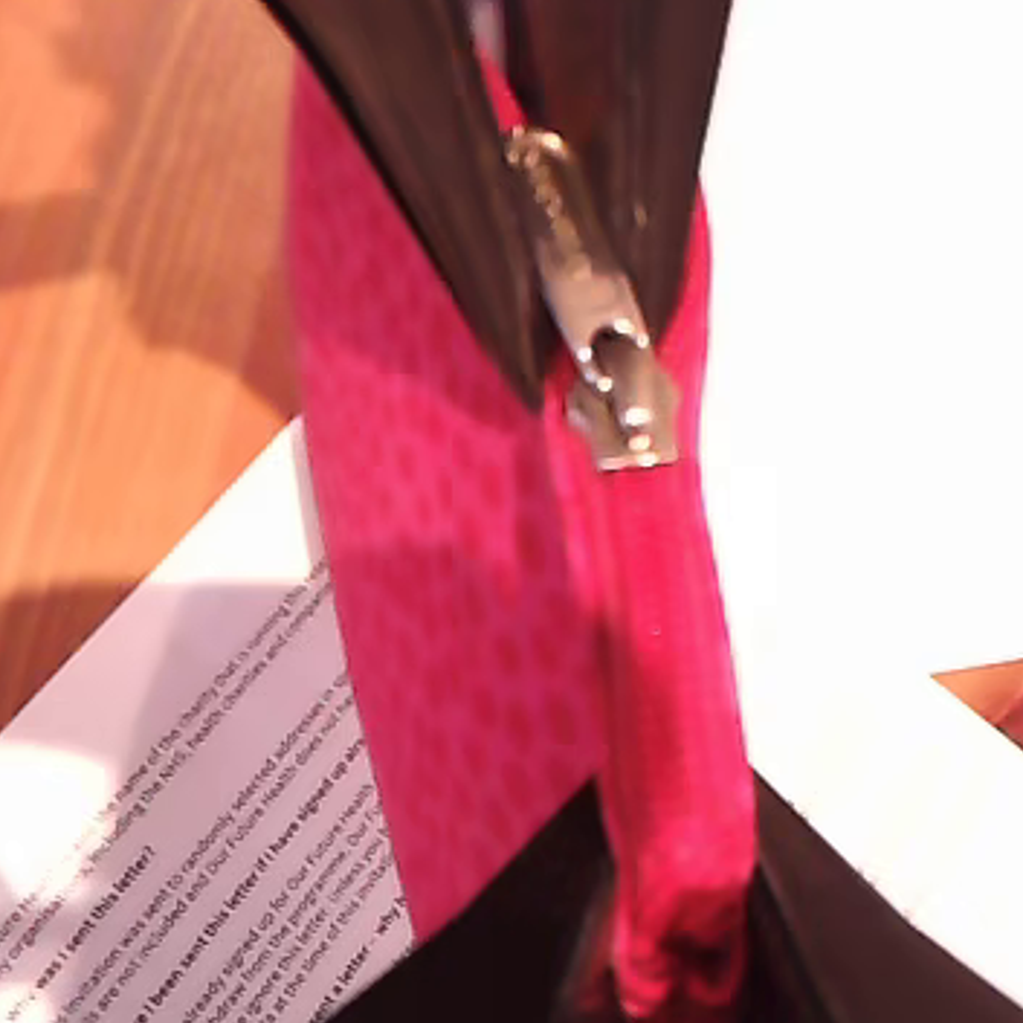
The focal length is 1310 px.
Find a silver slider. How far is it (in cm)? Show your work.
Location: (621, 404)
Endpoints: (560, 141), (637, 465)
Span in the image = √((637 − 560)² + (465 − 141)²) = 333 px
Physical span ≈ 3.1 cm
Distance from the camera = focal length × physical span ÷ span in the image = 1310 × 3.1 ÷ 333 = 12.2 cm
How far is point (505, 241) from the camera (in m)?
0.12
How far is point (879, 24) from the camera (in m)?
0.41
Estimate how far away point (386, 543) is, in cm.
16.6
